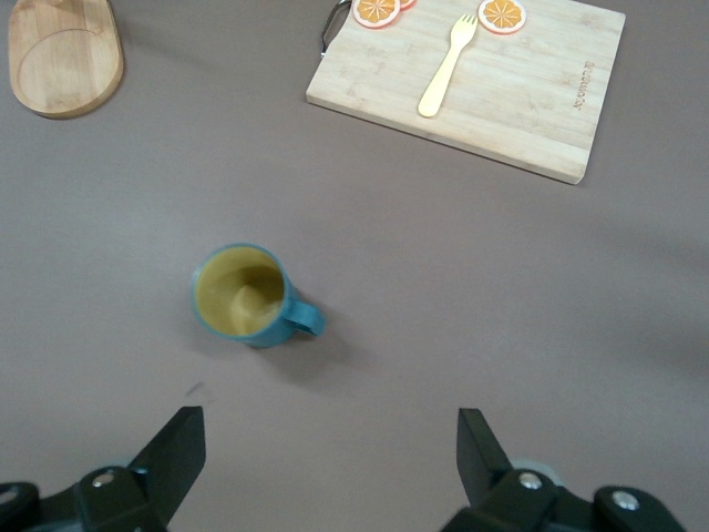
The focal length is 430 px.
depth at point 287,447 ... 41.4 centimeters.
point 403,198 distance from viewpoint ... 48.4 centimeters.
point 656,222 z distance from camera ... 46.6 centimeters.
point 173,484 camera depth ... 12.6 centimeters.
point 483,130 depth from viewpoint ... 48.6 centimeters.
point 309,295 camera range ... 45.6 centimeters.
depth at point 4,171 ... 50.9 centimeters.
